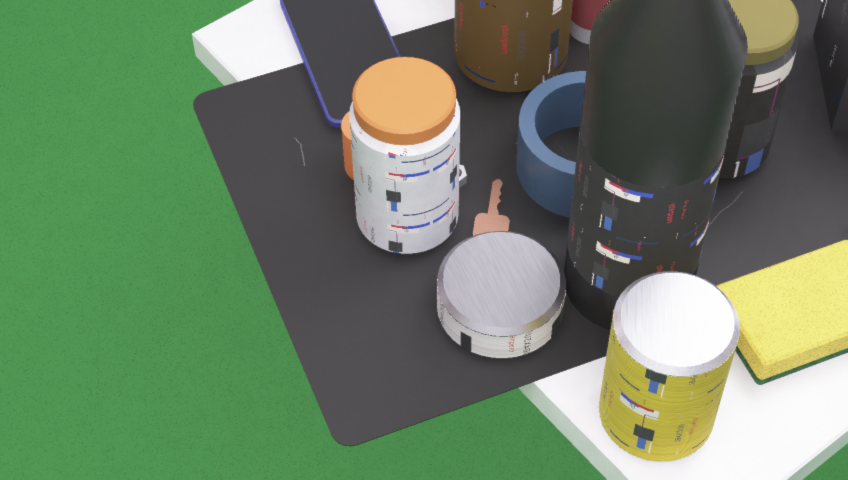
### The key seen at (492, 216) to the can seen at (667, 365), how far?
Approx. 9 inches.

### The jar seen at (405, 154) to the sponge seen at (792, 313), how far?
Approx. 11 inches.

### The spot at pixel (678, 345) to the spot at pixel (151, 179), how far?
Approx. 45 inches.

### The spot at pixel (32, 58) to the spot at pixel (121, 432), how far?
Approx. 24 inches.

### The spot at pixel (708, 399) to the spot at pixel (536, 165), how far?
Approx. 9 inches.

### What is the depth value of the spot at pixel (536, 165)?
Approx. 42 inches.

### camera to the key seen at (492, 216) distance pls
Approx. 42 inches.

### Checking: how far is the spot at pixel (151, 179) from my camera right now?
Approx. 76 inches.

